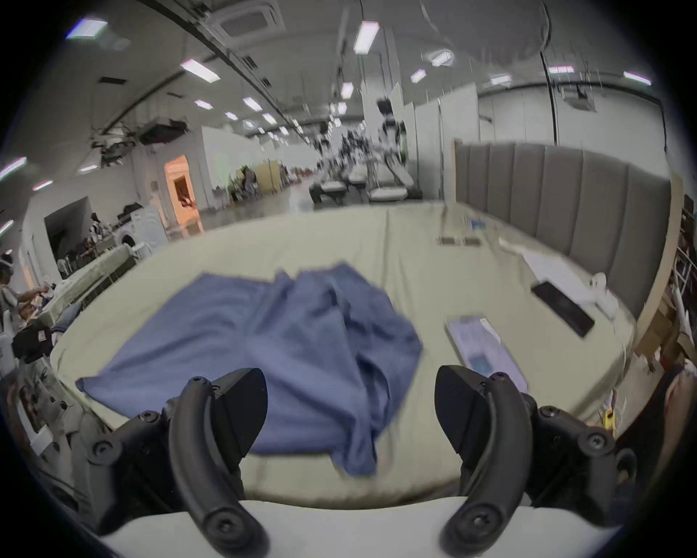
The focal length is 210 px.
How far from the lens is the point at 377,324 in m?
0.282

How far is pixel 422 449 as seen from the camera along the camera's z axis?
0.491 feet

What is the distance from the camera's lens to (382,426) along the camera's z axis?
178 mm

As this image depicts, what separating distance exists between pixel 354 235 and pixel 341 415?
1.850ft

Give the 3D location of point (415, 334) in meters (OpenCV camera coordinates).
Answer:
(0.093, 0.076, 0.270)

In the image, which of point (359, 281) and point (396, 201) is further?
point (396, 201)

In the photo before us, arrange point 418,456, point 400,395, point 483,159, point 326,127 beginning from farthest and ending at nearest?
1. point 326,127
2. point 483,159
3. point 400,395
4. point 418,456

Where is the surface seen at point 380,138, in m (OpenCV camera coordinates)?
(0.423, -1.830, 2.262)

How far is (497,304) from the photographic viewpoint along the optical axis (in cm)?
31.4

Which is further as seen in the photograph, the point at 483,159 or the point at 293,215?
the point at 293,215

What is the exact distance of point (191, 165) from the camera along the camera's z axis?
5040 millimetres

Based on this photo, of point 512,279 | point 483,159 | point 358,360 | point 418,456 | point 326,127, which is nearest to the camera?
point 418,456

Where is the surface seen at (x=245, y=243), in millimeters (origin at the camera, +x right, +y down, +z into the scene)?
(-398, -139, 731)

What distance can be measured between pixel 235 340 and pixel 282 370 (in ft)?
0.401

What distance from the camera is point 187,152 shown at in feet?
15.682

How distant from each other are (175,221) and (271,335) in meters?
8.469

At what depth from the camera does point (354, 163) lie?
4572mm

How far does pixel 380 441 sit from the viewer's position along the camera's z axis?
16.5cm

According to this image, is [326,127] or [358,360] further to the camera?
[326,127]

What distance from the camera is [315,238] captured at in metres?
0.681

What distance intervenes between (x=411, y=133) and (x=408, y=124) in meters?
0.255

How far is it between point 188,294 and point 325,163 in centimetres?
380.8

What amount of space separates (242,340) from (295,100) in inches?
368.62
